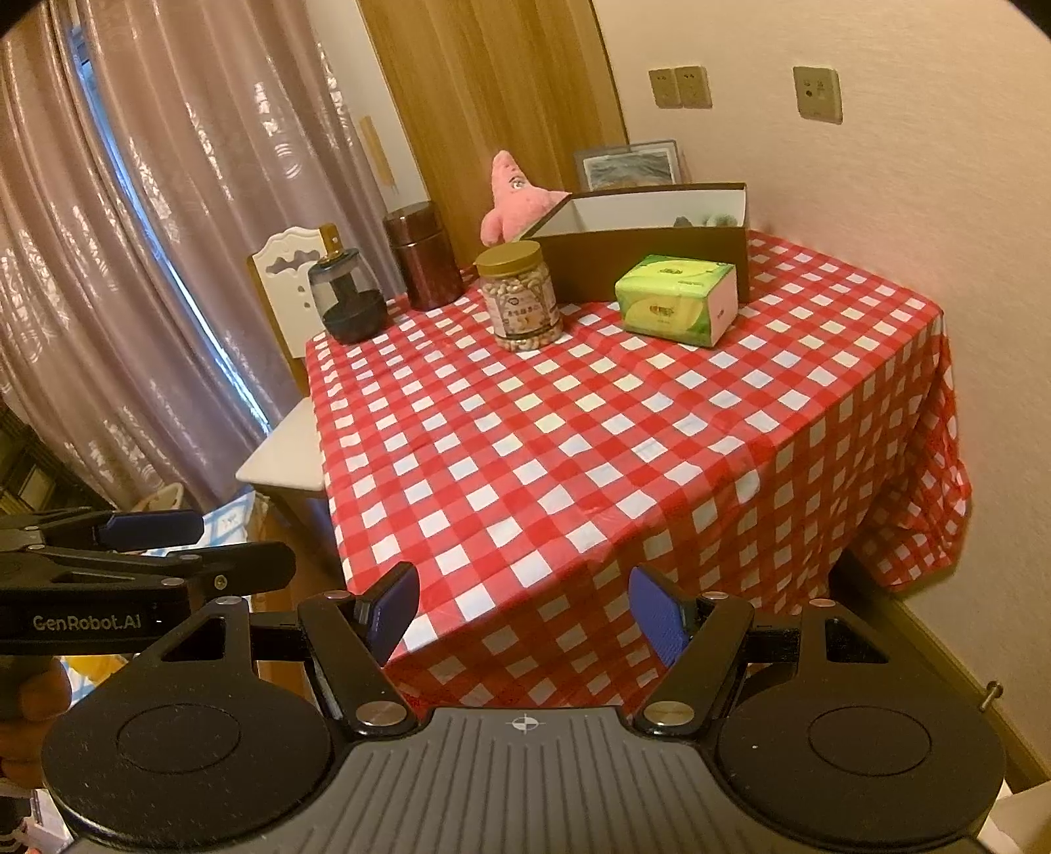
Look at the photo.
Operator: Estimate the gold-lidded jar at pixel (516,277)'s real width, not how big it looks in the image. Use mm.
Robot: About 95 mm.
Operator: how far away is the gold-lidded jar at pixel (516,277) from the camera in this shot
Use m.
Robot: It's roughly 0.624 m from the lens.
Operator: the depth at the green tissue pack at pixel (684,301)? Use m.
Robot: That's 0.545 m.
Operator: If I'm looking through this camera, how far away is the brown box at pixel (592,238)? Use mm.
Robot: 658 mm or so.
